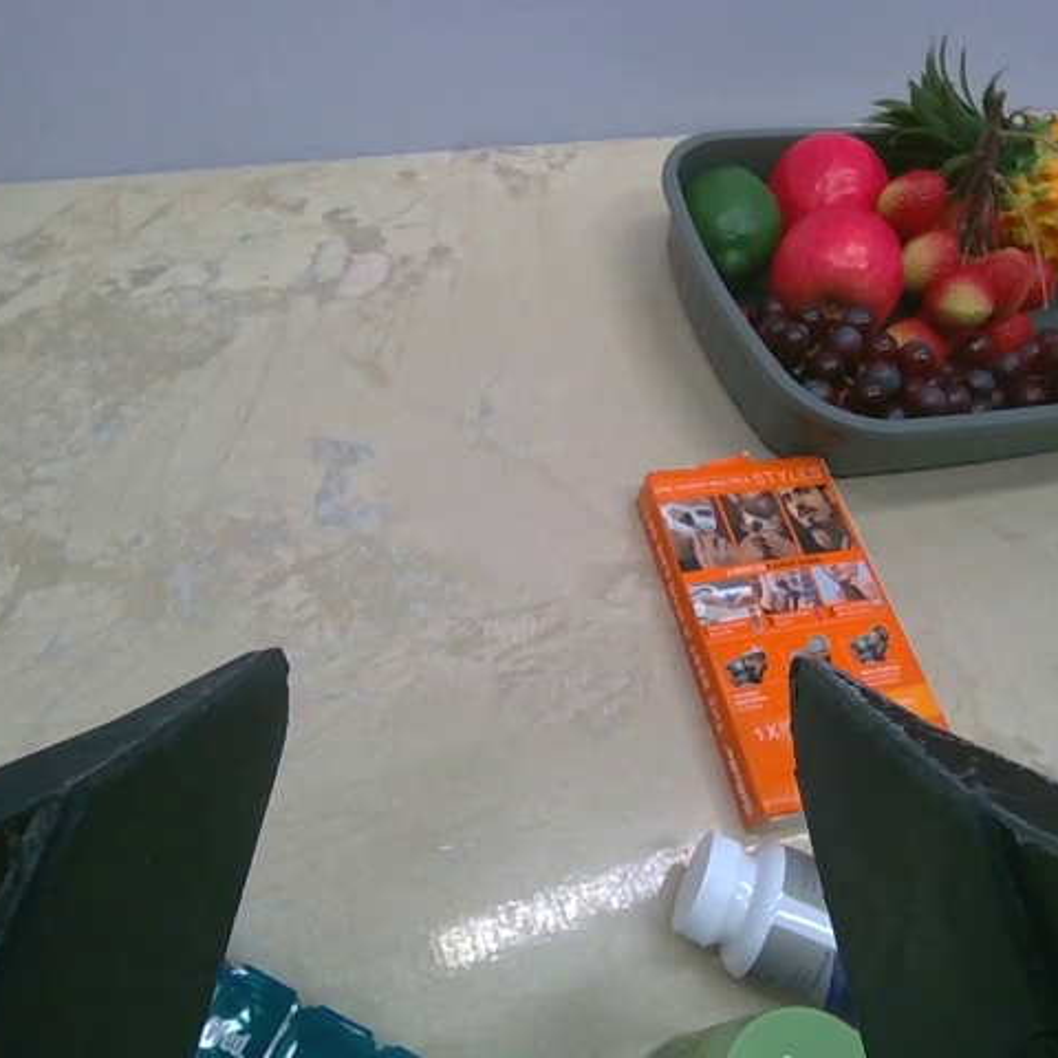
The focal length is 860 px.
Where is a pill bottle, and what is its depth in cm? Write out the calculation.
Position in the image: (752, 904)
Endpoints: (756, 982), (803, 853)
Span in the image = √((803 - 756)² + (982 - 853)²) = 137 px
Real span ≈ 4.7 cm
Distance = focal length · real span / span in the image = 860 · 4.7 / 137 = 29.5 cm
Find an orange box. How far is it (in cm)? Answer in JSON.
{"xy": [768, 571], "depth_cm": 40.7}
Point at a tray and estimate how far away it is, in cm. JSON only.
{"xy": [796, 424], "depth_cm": 44.3}
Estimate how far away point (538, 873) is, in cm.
33.8
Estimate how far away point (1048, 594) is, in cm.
46.0
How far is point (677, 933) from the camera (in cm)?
33.4
